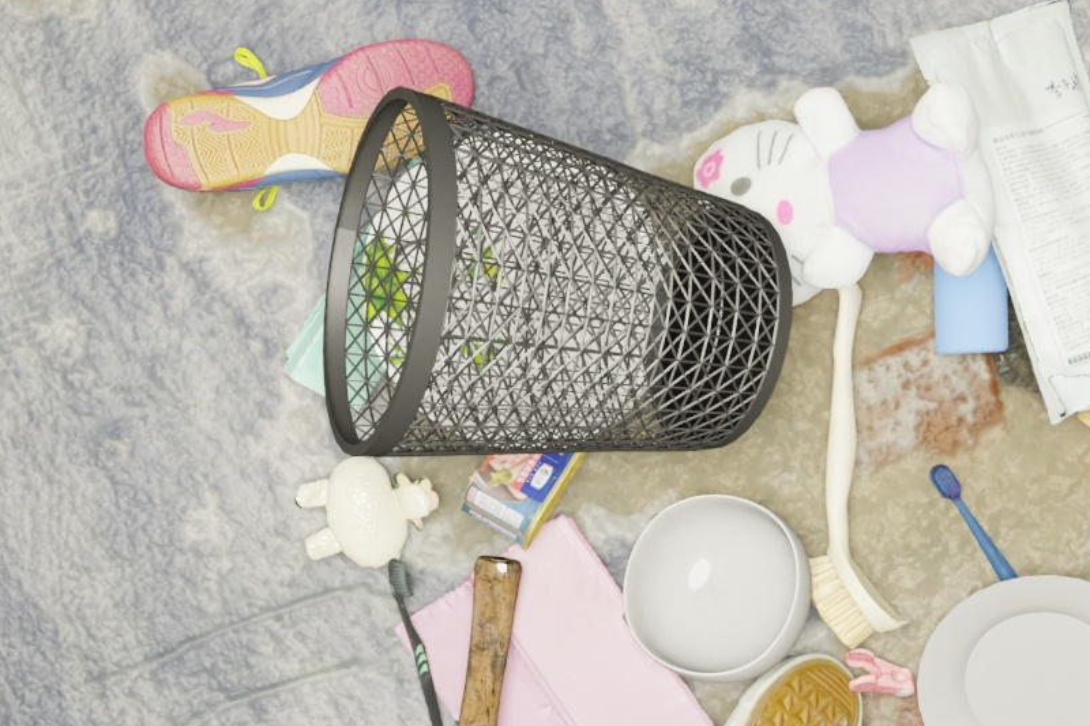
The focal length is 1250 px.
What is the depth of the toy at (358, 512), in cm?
94.4
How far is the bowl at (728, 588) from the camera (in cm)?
89.2
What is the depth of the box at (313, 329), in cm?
94.0
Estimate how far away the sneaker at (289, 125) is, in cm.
91.8
